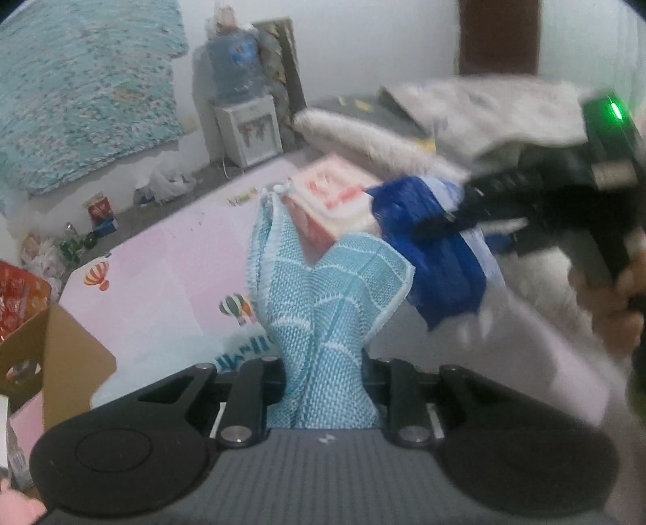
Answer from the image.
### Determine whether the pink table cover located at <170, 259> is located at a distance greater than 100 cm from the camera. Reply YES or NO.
NO

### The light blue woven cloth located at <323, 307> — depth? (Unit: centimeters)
12.7 cm

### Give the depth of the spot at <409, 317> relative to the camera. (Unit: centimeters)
29.6 cm

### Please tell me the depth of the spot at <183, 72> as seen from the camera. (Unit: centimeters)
118.1 cm

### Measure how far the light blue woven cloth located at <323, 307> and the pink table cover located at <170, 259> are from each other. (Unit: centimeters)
36.2 cm

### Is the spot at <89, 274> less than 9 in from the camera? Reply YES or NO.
NO

